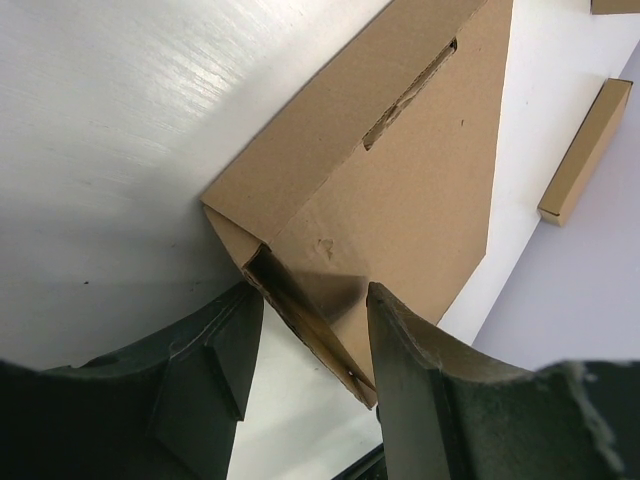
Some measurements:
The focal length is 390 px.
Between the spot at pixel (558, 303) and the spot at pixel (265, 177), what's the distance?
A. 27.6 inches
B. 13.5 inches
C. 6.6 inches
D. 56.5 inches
A

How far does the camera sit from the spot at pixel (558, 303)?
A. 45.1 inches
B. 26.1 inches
B

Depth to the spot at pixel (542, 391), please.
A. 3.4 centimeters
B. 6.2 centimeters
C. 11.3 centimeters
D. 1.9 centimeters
A

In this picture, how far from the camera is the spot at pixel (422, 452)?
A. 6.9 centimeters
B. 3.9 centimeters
A

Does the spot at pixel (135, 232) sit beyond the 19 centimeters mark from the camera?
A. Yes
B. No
B

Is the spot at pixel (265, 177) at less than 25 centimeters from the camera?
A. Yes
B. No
A

